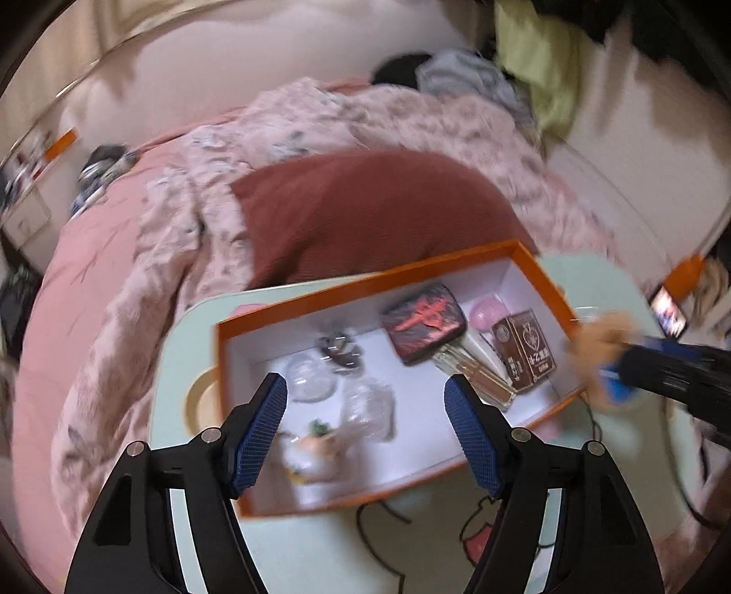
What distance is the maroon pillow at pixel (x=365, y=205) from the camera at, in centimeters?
26.2 cm

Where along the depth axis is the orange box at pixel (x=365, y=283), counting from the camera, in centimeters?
19.1 cm

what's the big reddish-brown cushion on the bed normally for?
It's for resting your head or leaning against.

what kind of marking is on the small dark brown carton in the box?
White printed characters and a logo

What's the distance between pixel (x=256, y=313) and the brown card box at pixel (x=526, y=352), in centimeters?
20.0 cm

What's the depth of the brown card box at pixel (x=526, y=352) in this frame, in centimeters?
19.1 cm

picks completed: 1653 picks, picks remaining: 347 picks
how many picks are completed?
1653 picks

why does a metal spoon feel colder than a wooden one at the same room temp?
Metal conducts heat away from your hand faster than wood does.

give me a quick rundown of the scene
An open box with an orange rim sits on a pale green table, holding a handful of small items. Two black gripper fingers with blue pads reach in from the bottom of the view. Behind the table there's a bed with pink bedding, and some clothes hang at the upper right.

